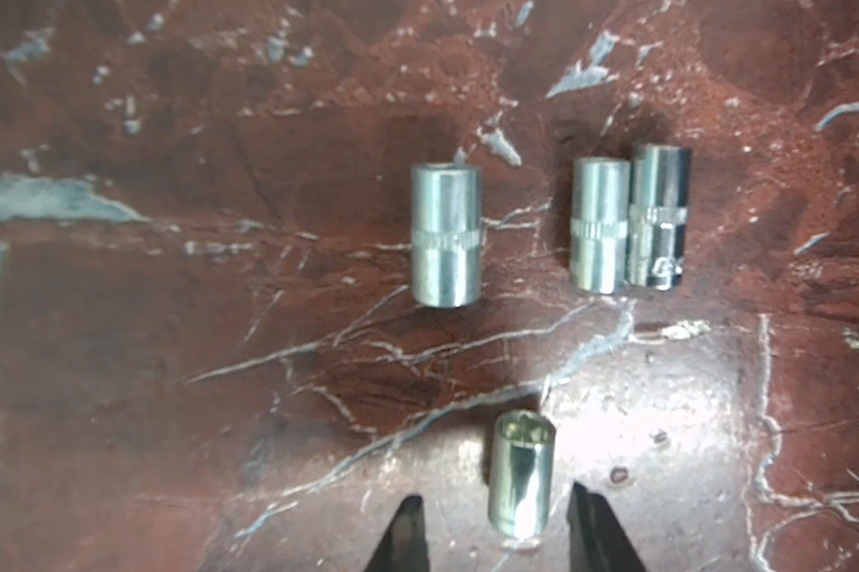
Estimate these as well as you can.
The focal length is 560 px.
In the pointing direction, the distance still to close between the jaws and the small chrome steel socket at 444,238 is 2.3cm.
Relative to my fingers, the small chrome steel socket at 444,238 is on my left.
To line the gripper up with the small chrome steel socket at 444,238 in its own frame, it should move 1.0cm to the left and 3.9cm up.
